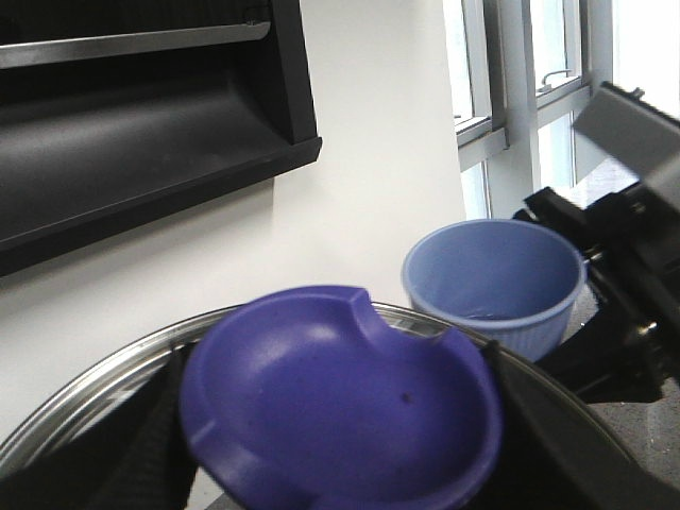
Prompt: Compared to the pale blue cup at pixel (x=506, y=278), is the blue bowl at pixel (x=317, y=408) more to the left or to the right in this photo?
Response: left

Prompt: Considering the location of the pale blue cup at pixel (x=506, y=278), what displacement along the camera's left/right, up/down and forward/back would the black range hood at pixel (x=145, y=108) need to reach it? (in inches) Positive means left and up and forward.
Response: -9.7, -4.9, -4.9

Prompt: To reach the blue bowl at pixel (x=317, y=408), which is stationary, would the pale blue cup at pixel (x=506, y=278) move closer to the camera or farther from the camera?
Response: closer

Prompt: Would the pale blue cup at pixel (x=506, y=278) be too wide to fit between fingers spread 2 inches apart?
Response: Yep.

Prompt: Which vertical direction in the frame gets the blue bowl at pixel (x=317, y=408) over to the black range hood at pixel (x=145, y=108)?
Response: up

